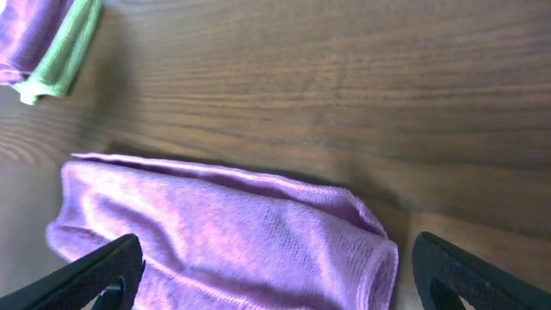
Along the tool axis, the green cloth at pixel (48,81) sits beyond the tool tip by 29.9 centimetres.
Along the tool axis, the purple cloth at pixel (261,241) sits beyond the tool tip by 6.0 centimetres.
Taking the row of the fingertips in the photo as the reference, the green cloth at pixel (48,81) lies above it.
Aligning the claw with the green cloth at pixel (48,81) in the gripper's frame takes 29.9 centimetres left and 0.6 centimetres up.
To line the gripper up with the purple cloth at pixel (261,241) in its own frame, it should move 0.7 centimetres left and 4.8 centimetres down.
